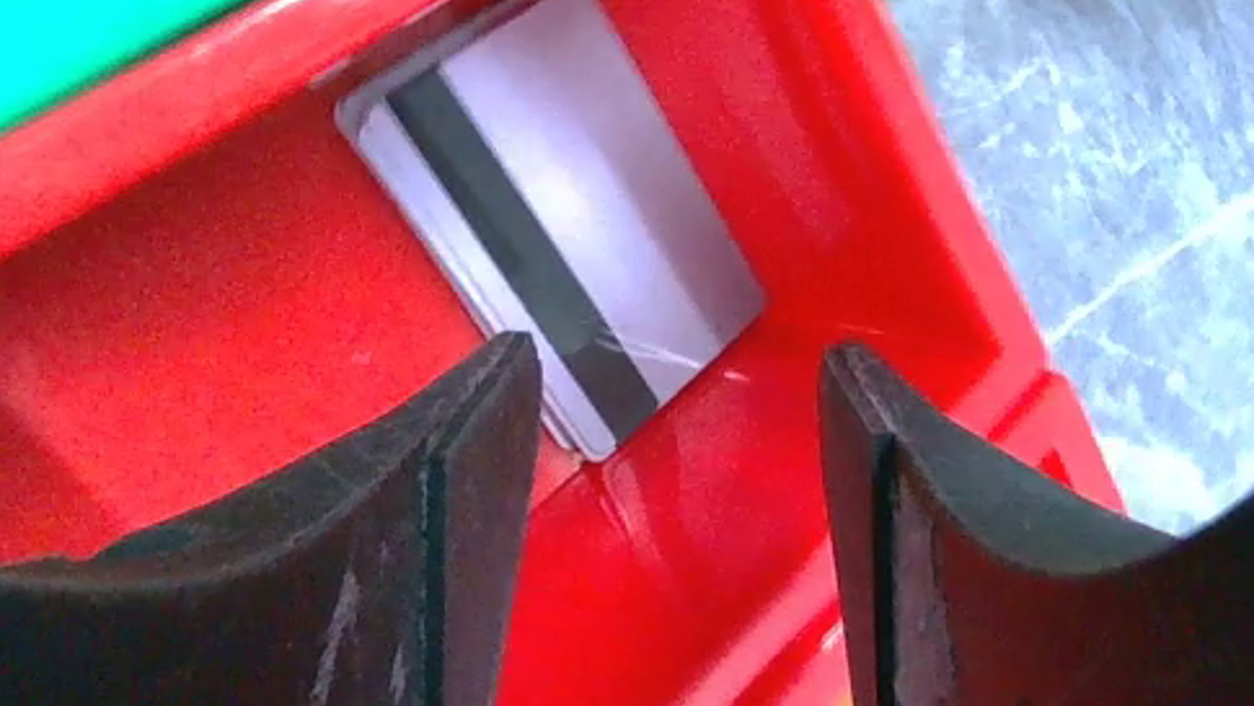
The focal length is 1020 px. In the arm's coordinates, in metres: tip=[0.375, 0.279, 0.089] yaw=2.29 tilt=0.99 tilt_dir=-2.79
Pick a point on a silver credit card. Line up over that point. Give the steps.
Silver credit card: pixel (557, 203)
Going straight down, the gripper lands at: (544, 318)
Gap right in the picture ~ 0.002 m
Gap up in the picture ~ 0.024 m
Picture right, in the arm's axes = (cos(yaw), sin(yaw)) = (cos(2.29), sin(2.29)) = (-0.659, 0.752)
Picture up, in the arm's axes = (-sin(yaw), cos(yaw)) = (-0.752, -0.659)
Move = gap right * picture right + gap up * picture up = 0.002 * (-0.659, 0.752) + 0.024 * (-0.752, -0.659) = (-0.019, -0.014) m
Goal = tip + move = (0.375, 0.279) + (-0.019, -0.014) = (0.356, 0.265) m
Distance to move = sqrt((-0.019)**2 + (-0.014)**2) = 0.024 m
Lined up already (within 0.02 m)? 0.024 >= 0.02, so no
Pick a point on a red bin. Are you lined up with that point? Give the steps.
Red bin: pixel (725, 500)
Going straight down, the gripper lands at: (544, 318)
Gap right in the picture ~ 0.026 m
Gap up in the picture ~ -0.034 m
Picture right, in the arm's axes = (cos(yaw), sin(yaw)) = (cos(2.29), sin(2.29)) = (-0.659, 0.752)
Picture up, in the arm's axes = (-sin(yaw), cos(yaw)) = (-0.752, -0.659)
Move = gap right * picture right + gap up * picture up = 0.026 * (-0.659, 0.752) + (-0.034) * (-0.752, -0.659) = (0.008, 0.042) m
Goal = tip + move = (0.375, 0.279) + (0.008, 0.042) = (0.383, 0.321) m
Distance to move = sqrt(0.008**2 + 0.042**2) = 0.043 m
Lined up (within 0.02 m)? 0.043 >= 0.02, so no
